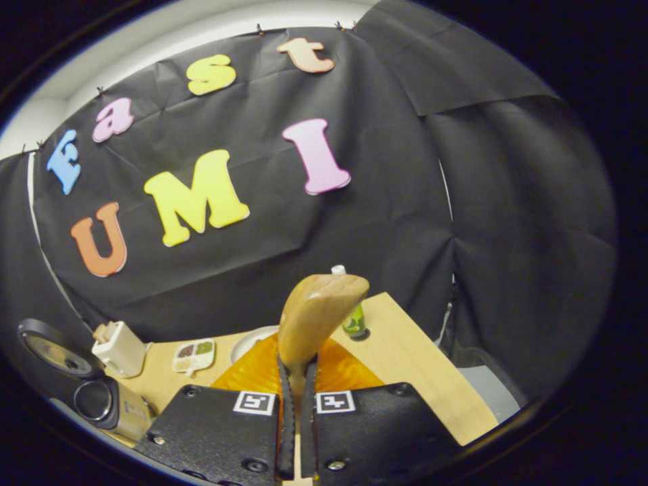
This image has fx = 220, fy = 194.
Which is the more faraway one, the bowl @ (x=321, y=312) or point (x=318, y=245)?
From the camera's viewpoint, the farther of the bowl @ (x=321, y=312) and point (x=318, y=245) is point (x=318, y=245).
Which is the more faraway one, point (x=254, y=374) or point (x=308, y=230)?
From the camera's viewpoint, the farther of point (x=254, y=374) and point (x=308, y=230) is point (x=308, y=230).
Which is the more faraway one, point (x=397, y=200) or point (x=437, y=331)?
From the camera's viewpoint, the farther of point (x=397, y=200) and point (x=437, y=331) is point (x=437, y=331).
